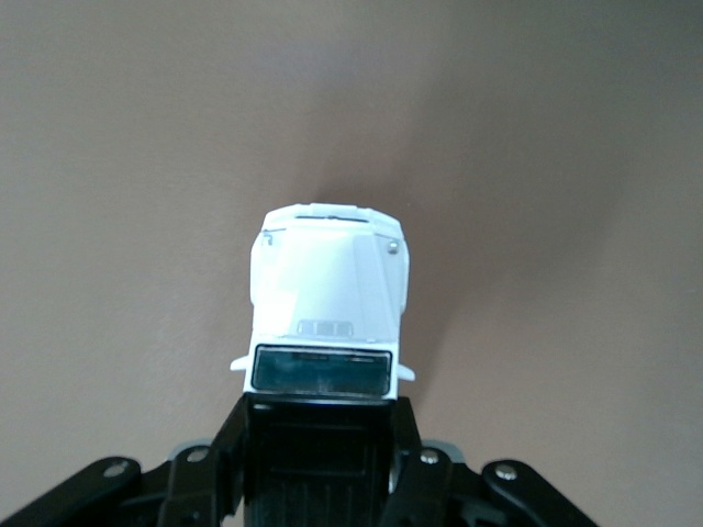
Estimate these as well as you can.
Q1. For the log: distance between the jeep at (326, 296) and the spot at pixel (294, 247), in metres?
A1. 0.018m

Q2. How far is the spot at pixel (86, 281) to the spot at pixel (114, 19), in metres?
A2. 0.113m

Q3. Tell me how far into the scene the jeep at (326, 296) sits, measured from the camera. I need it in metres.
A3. 0.128m

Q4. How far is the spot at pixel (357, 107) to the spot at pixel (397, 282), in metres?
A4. 0.090m

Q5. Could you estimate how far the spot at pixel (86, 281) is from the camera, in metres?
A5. 0.191m

